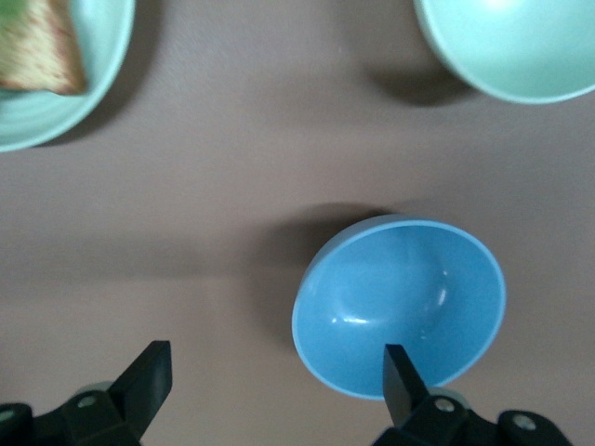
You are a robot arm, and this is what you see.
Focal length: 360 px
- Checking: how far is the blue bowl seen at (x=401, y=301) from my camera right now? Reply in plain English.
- The estimated depth of the blue bowl seen at (x=401, y=301) from the camera is 275 millimetres.
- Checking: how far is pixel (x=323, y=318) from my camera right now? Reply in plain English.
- The estimated depth of pixel (x=323, y=318) from the camera is 260 millimetres.
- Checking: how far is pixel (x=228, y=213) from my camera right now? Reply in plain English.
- The estimated depth of pixel (x=228, y=213) from the camera is 251 millimetres.
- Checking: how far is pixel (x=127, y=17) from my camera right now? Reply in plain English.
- The estimated depth of pixel (x=127, y=17) from the camera is 180 millimetres.
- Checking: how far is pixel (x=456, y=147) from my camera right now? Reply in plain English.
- The estimated depth of pixel (x=456, y=147) from the camera is 242 millimetres.
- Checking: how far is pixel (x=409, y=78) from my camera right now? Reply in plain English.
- The estimated depth of pixel (x=409, y=78) from the camera is 223 millimetres.
